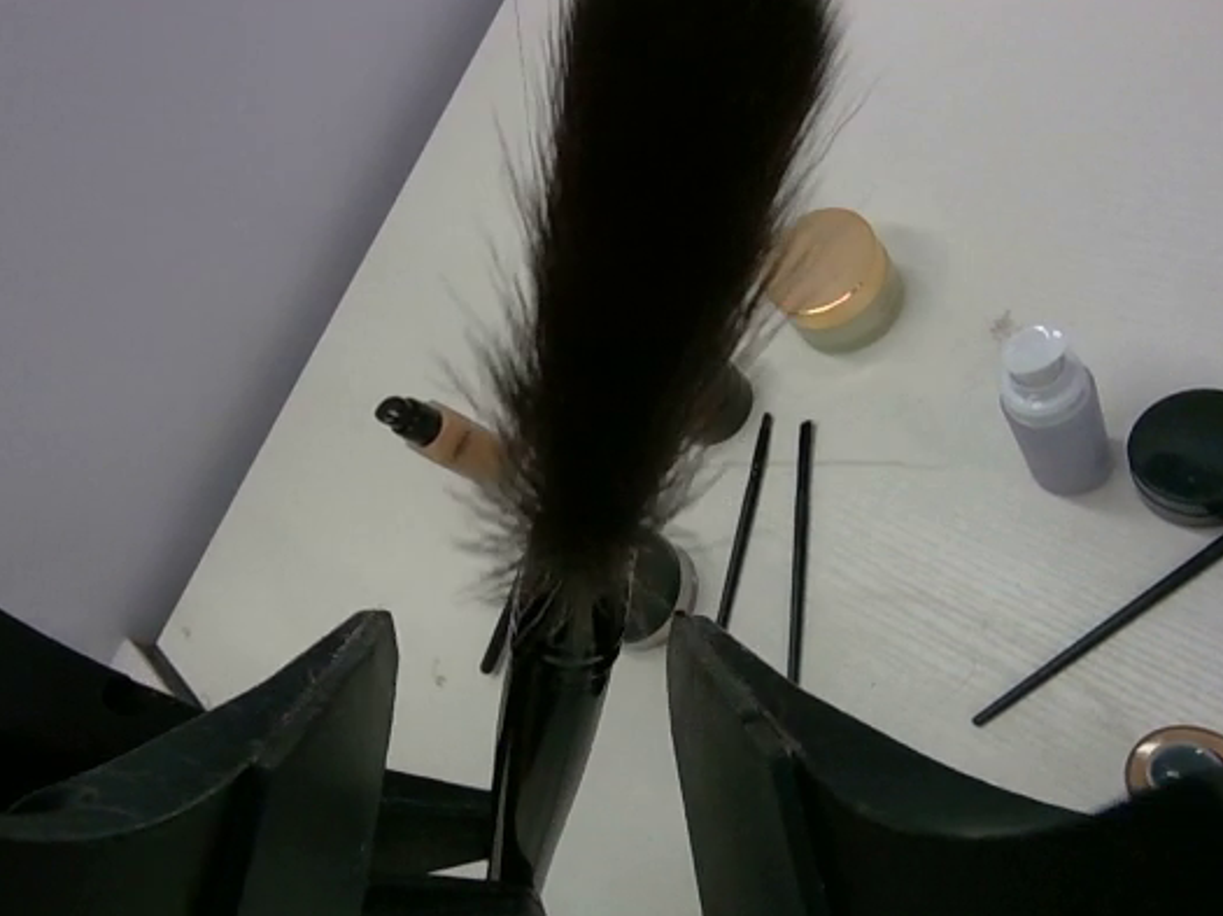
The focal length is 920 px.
Quick one: is the tan jar under 3 centimetres wide?
=> No.
Looking at this photo, what's the depth of the tan jar (centimetres)? Roughly is fine. Reply in plain English.
=> Along the camera's viewing axis, the tan jar is 42 centimetres out.
